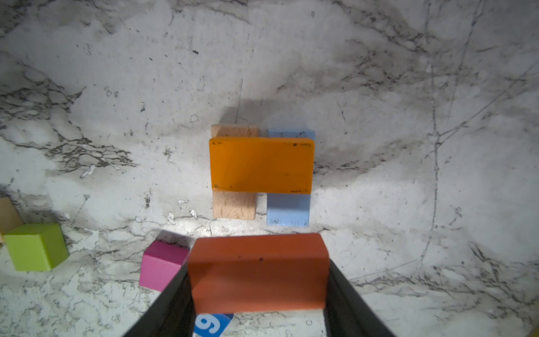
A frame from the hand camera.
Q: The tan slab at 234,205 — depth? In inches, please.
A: 5.0 in
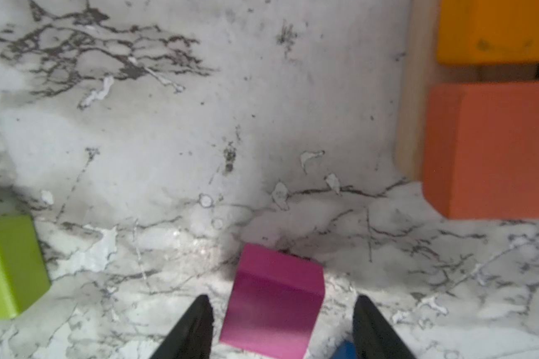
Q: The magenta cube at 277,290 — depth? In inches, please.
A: 3.5 in
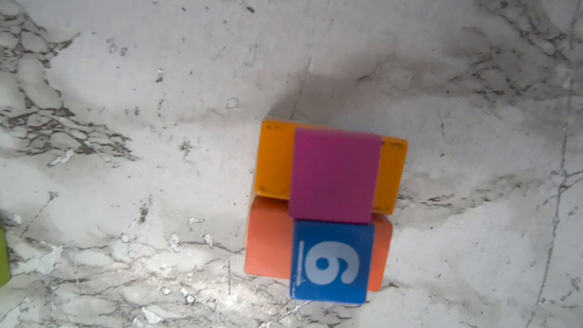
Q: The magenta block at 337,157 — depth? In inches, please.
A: 4.1 in
